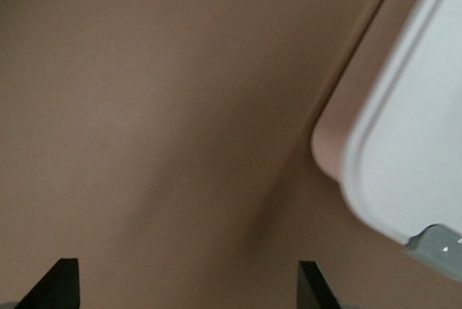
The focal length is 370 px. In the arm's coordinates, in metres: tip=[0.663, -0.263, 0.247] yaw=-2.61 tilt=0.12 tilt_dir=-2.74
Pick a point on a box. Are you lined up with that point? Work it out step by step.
Box: pixel (439, 136)
Going straight down, the gripper lands at: (177, 166)
Error right in the picture ≈ 0.202 m
Error up in the picture ≈ 0.039 m
Picture right, in the arm's axes = (cos(yaw), sin(yaw)) = (cos(-2.61), sin(-2.61)) = (-0.862, -0.507)
Picture up, in the arm's axes = (-sin(yaw), cos(yaw)) = (0.507, -0.862)
Move = error right * picture right + error up * picture up = 0.202 * (-0.862, -0.507) + 0.039 * (0.507, -0.862) = (-0.154, -0.136) m
Goal = tip + move = (0.663, -0.263) + (-0.154, -0.136) = (0.509, -0.399) m
Length of the move = sqrt((-0.154)^2 + (-0.136)^2) = 0.205 m
Lined up (within 0.02 m)? 0.205 >= 0.02, so no
